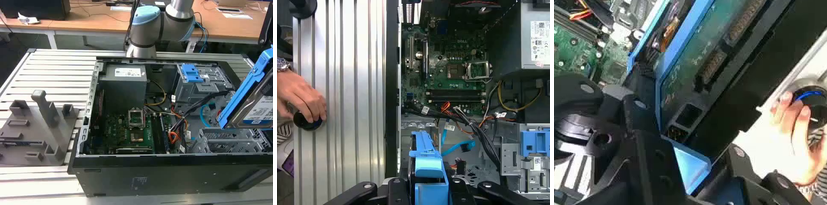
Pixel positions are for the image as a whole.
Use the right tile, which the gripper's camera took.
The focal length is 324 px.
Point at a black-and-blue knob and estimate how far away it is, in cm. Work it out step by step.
Pixel: (812, 105)
Edges: (804, 86), (826, 123)
Span in pixels = sqrt((826 - 804)**2 + (123 - 86)**2) = 43 px
Real span ~ 6.4 cm
Distance from the camera = focal length * real span / span in pixels = 324 * 6.4 / 43 = 48.2 cm
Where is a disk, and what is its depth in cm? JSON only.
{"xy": [734, 27], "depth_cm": 10.8}
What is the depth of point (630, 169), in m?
0.087
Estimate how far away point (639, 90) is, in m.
0.139
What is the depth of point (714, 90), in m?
0.116
